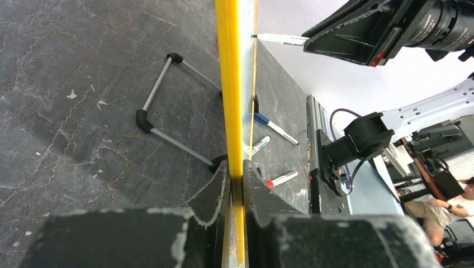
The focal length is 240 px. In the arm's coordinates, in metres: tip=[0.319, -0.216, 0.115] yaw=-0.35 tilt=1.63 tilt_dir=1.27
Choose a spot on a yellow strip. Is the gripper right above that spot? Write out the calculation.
Yellow strip: at (234, 127)
Where the gripper would land: (155, 223)
Error right in the picture ≈ -0.036 m, ignoring height (the point only appears right of the landing spot because of the viewpoint)
Error up in the picture ≈ -0.023 m, ignoring height (the point only appears above the landing spot because of the viewpoint)
Picture right, in the arm's axes = (cos(yaw), sin(yaw)) = (cos(-0.35), sin(-0.35)) = (0.939, -0.343)
Picture up, in the arm's axes = (-sin(yaw), cos(yaw)) = (0.343, 0.939)
Move = error right · picture right + error up · picture up = -0.036 · (0.939, -0.343) + (-0.023) · (0.343, 0.939) = (-0.042, -0.009) m
Goal = tip + move = (0.319, -0.216) + (-0.042, -0.009) = (0.277, -0.225) m
Length of the move = √((-0.042)² + (-0.009)²) = 0.043 m
Lined up (within 0.02 m)? 0.043 ≥ 0.02, so no
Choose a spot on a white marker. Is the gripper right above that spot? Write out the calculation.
White marker: at (292, 174)
Where the gripper would land: (155, 223)
Error right in the picture ≈ 0.220 m
Error up in the picture ≈ 0.153 m
Picture right, in the arm's axes = (cos(yaw), sin(yaw)) = (cos(-0.35), sin(-0.35)) = (0.939, -0.343)
Picture up, in the arm's axes = (-sin(yaw), cos(yaw)) = (0.343, 0.939)
Move = error right · picture right + error up · picture up = 0.220 · (0.939, -0.343) + 0.153 · (0.343, 0.939) = (0.259, 0.068) m
Goal = tip + move = (0.319, -0.216) + (0.259, 0.068) = (0.578, -0.148) m
Length of the move = √(0.259² + 0.068²) = 0.268 m
Lined up (within 0.02 m)? 0.268 ≥ 0.02, so no
